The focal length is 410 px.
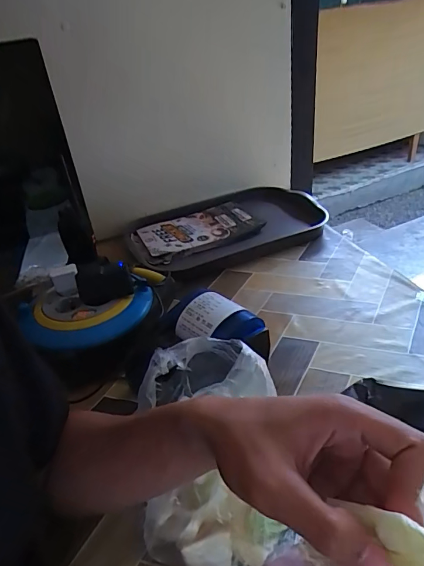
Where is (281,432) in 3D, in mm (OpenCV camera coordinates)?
(37, 78, 217)

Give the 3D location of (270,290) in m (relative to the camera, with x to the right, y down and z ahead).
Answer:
(0.098, 0.013, 0.691)

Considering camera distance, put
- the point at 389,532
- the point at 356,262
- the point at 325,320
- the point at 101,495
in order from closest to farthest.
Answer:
the point at 389,532
the point at 101,495
the point at 325,320
the point at 356,262

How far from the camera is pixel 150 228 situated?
87.7 centimetres

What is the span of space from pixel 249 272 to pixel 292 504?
55.9 cm

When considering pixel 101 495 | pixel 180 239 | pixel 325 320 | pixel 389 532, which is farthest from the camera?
pixel 180 239

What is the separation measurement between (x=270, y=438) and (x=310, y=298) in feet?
1.532

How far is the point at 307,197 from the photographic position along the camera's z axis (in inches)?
35.80

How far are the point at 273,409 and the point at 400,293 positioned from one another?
0.504m

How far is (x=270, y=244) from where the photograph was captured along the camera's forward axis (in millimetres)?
778

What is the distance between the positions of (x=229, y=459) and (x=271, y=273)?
1.729 ft

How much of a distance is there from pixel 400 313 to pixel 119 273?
0.415 m

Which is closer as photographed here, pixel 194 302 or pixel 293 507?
pixel 293 507

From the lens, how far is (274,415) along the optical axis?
22.6 cm

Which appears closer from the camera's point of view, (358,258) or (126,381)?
(126,381)

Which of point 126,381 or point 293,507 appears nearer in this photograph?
point 293,507

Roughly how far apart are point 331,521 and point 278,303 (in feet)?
1.620

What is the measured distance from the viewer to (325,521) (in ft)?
0.596

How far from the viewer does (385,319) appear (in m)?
0.609

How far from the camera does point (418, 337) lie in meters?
0.580

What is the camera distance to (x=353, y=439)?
21.3cm

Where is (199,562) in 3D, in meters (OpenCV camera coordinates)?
(-0.009, 0.219, 0.325)

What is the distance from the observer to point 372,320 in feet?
1.998
